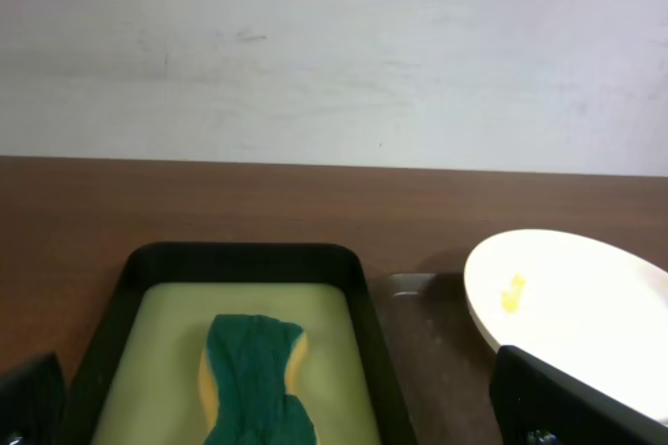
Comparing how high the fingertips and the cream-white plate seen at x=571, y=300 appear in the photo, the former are lower.
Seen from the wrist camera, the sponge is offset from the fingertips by 16 mm left.
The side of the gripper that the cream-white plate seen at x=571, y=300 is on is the right.
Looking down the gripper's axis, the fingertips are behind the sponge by 142 mm.
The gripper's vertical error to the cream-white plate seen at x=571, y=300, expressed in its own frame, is 156 mm down.
